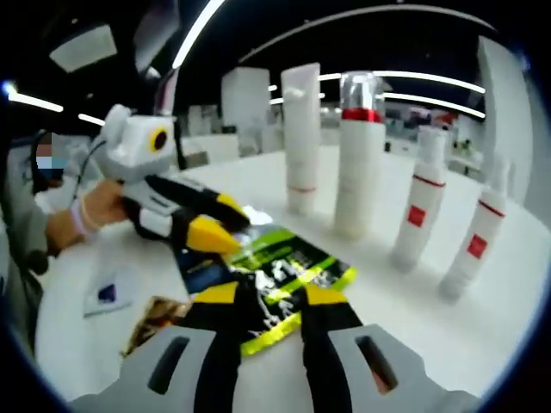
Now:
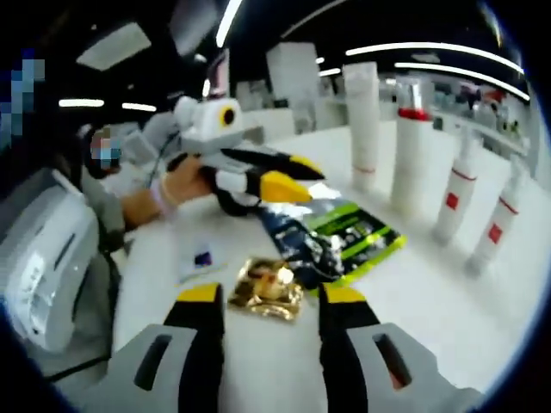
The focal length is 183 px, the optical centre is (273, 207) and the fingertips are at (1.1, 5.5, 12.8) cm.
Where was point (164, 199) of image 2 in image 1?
[84, 222]
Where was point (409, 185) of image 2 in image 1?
[357, 199]
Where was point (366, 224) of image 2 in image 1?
[302, 256]
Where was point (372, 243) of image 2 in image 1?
[311, 279]
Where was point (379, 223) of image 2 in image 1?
[320, 253]
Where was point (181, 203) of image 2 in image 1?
[102, 227]
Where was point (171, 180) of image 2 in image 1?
[90, 202]
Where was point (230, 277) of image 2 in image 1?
[131, 320]
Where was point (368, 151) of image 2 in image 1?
[306, 168]
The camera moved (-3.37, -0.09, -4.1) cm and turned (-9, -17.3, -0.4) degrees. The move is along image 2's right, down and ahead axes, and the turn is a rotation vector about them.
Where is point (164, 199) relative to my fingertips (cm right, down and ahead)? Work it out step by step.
In image 1: (84, 222)
Lens distortion: too large to triangulate
Depth by eye ~ 25.7 cm
Right of the camera ~ -17.5 cm
Down from the camera ~ -1.3 cm
From the fingertips = (right, down, depth) - fingertips = (-17.5, -1.3, 25.7) - (1.1, 5.5, 12.8) = (-18.6, -6.8, 12.9) cm
Would the fingertips close on that exact spot? no
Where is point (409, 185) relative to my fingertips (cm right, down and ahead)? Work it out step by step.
In image 1: (357, 199)
Lens distortion: too large to triangulate
Depth by eye ~ 16.8 cm
Right of the camera ~ 15.8 cm
Down from the camera ~ -2.5 cm
From the fingertips = (right, down, depth) - fingertips = (15.8, -2.5, 16.8) - (1.1, 5.5, 12.8) = (14.7, -8.0, 4.0) cm
Would the fingertips close on that exact spot? no
